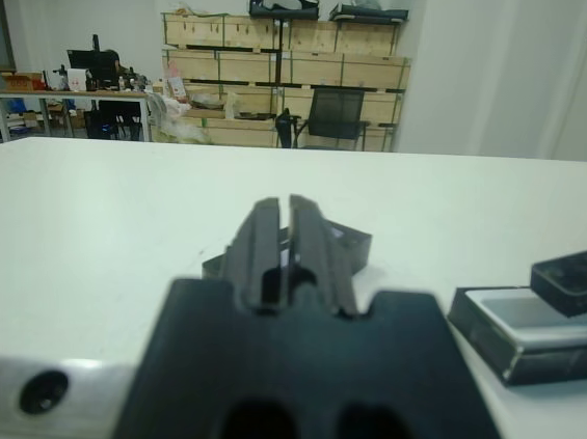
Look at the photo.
Prompt: Estimate the distance that separates the office chair at (x=335, y=117) and point (x=117, y=109). Report lengths in metres.
Response: 2.00

Prompt: which one is more distant the office chair at (x=335, y=117) or point (x=117, y=109)
Response: point (x=117, y=109)

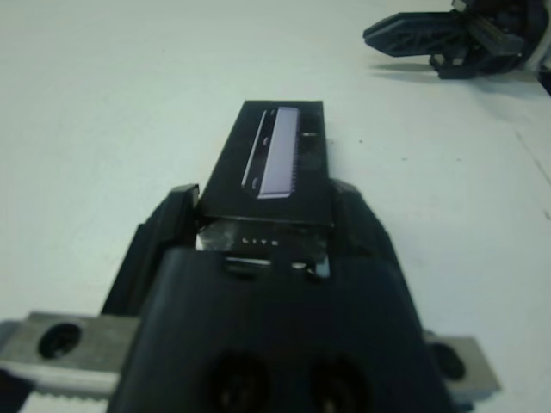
Prompt: Estimate the distance that separates point (x=29, y=223) and the lid at (x=284, y=158). Report lengths in metres.
Response: 0.16

Prompt: which one is more distant the lid at (x=284, y=158) or point (x=218, y=111)
Response: point (x=218, y=111)

